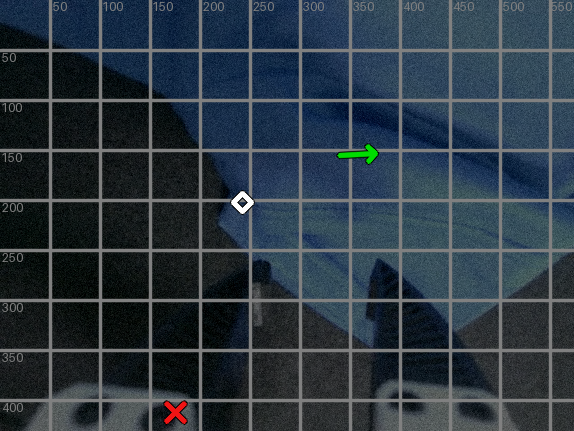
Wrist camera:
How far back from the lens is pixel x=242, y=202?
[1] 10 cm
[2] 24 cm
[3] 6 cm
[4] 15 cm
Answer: 4
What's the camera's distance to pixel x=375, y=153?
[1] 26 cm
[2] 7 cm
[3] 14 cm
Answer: 3
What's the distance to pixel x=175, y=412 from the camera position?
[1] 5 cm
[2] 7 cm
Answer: 2
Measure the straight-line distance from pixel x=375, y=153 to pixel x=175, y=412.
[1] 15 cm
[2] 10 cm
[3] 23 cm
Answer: 2
